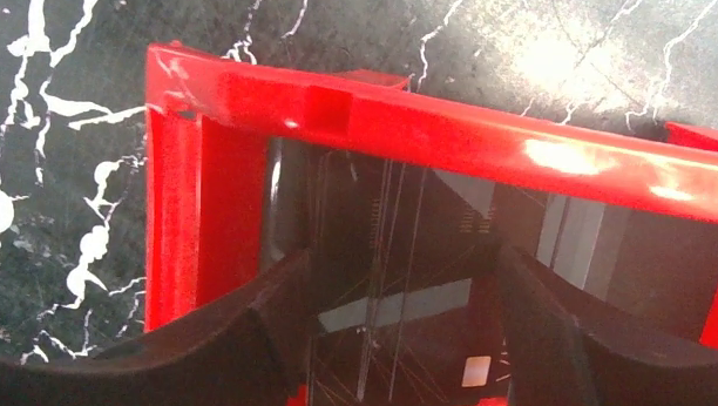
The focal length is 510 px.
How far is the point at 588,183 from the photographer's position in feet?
0.240

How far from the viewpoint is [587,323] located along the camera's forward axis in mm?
82

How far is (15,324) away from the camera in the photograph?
0.647 feet

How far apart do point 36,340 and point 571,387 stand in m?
0.192

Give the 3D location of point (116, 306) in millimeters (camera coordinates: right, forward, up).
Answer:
(-84, 188, -36)

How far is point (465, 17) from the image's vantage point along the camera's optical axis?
0.470ft

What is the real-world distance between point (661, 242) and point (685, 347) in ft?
0.321

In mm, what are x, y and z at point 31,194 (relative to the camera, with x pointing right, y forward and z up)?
(-109, 181, 3)

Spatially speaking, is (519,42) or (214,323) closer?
(214,323)

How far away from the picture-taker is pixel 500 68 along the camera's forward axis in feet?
0.477

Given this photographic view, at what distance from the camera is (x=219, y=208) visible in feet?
0.433

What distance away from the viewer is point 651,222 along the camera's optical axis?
0.150m

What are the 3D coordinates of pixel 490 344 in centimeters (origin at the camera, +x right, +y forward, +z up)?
(4.3, 16.1, -4.5)

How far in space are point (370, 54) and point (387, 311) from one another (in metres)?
0.078

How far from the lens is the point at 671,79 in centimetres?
13.8

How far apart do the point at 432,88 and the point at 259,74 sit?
3.22 inches

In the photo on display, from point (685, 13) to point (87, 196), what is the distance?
0.194 metres

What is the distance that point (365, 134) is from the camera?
0.250ft

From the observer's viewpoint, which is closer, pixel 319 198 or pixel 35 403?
pixel 35 403

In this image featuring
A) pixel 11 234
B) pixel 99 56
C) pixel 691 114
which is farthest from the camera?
pixel 11 234

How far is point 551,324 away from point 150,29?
0.462 feet

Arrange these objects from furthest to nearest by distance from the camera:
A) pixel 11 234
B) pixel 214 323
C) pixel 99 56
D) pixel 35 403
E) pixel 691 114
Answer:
pixel 11 234 > pixel 99 56 > pixel 691 114 > pixel 214 323 > pixel 35 403

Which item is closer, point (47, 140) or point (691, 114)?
point (691, 114)
